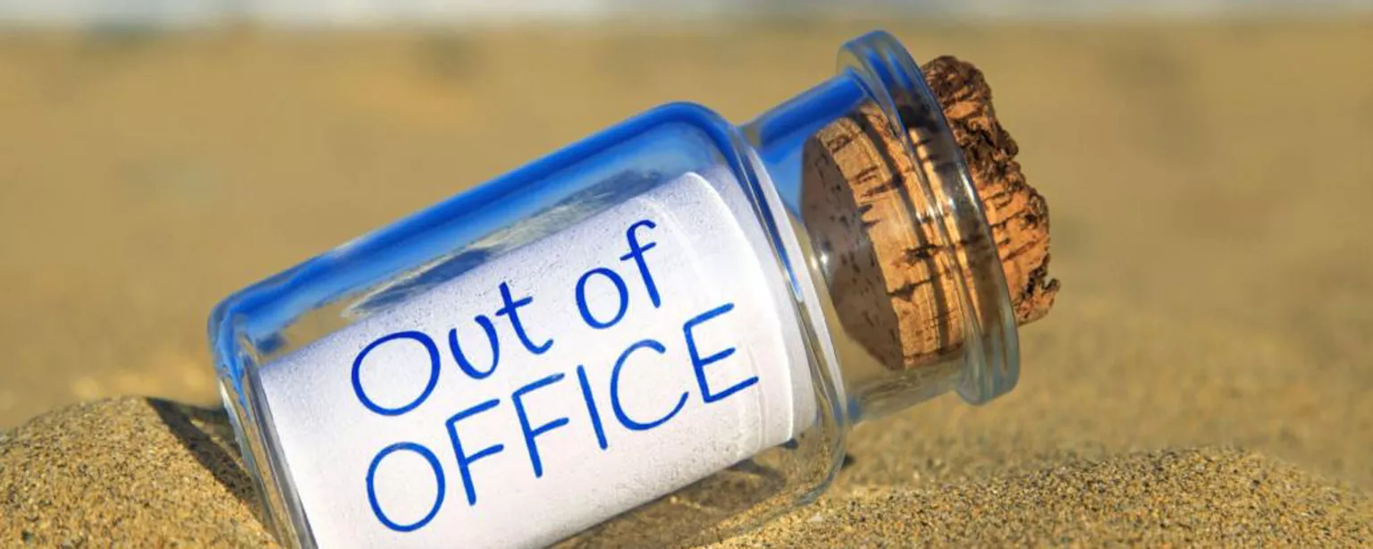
range to the surface at [658, 216]: 14.9 centimeters.
range to the bottle neck seen at [890, 235]: 14.8 centimeters.
range to the cork stopper seen at [909, 249]: 14.8 centimeters.
